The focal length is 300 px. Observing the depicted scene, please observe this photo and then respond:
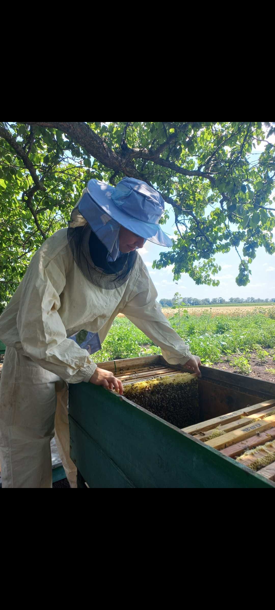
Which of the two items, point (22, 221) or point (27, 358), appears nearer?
point (27, 358)

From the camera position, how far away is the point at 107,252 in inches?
69.5

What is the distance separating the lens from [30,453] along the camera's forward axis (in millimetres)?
1877

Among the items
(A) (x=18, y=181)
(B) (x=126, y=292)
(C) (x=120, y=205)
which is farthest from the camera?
(A) (x=18, y=181)

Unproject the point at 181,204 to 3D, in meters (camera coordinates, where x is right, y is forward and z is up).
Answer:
(0.73, 4.93, 1.66)

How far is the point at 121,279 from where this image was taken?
2.00 meters

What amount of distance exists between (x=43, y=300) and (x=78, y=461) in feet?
3.56

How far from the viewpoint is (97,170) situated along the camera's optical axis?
4.49 metres

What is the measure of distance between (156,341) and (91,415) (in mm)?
805

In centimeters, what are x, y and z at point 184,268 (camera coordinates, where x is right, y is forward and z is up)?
(94, 601, 73)

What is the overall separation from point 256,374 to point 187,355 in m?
4.15

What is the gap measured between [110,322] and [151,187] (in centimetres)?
102

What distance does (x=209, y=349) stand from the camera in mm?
6445

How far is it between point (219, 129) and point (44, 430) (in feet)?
14.0

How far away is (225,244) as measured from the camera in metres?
5.41

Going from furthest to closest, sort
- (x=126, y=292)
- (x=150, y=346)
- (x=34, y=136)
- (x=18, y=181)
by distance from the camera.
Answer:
(x=150, y=346), (x=18, y=181), (x=34, y=136), (x=126, y=292)

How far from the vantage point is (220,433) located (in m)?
1.22

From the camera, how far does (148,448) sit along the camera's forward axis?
43.0 inches

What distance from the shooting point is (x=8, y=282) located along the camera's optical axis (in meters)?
5.53

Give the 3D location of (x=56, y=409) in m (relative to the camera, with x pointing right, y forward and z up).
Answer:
(-0.60, 2.24, -0.78)

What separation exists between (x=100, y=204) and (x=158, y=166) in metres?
3.24

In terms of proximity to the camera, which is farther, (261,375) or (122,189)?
(261,375)

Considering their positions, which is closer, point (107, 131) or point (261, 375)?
point (107, 131)
